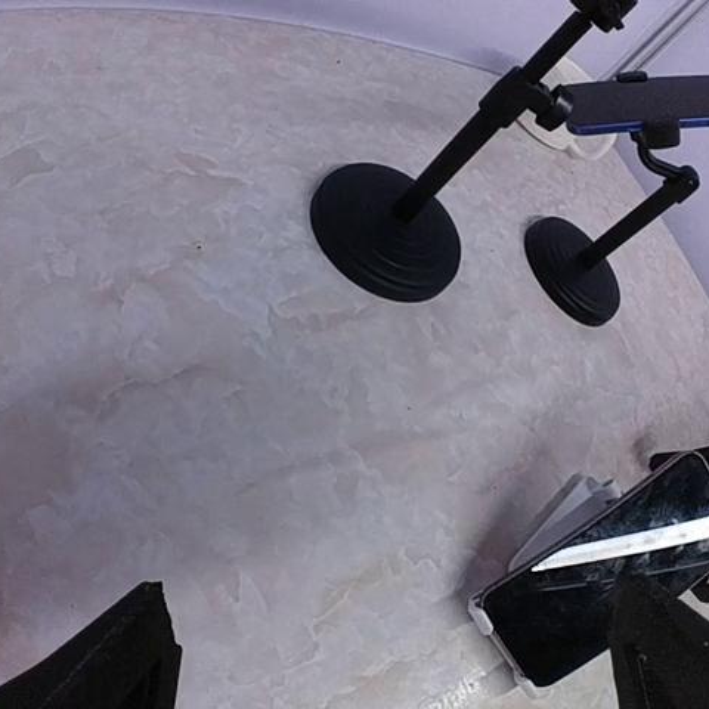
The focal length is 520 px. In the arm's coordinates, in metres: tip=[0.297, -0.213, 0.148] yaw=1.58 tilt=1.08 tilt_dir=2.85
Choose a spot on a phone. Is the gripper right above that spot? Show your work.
Phone: pixel (671, 531)
Going straight down, the gripper lands at: (233, 623)
Offset right in the picture ≈ 0.200 m
Offset up in the picture ≈ 0.035 m
Picture right, in the arm's axes = (cos(yaw), sin(yaw)) = (cos(1.58), sin(1.58)) = (-0.009, 1.000)
Picture up, in the arm's axes = (-sin(yaw), cos(yaw)) = (-1.000, -0.009)
Move = offset right * picture right + offset up * picture up = 0.200 * (-0.009, 1.000) + 0.035 * (-1.000, -0.009) = (-0.037, 0.200) m
Goal = tip + move = (0.297, -0.213) + (-0.037, 0.200) = (0.260, -0.013) m
Distance to move = sqrt((-0.037)^2 + 0.200^2) = 0.203 m
Lined up (within 0.02 m)? 0.203 >= 0.02, so no
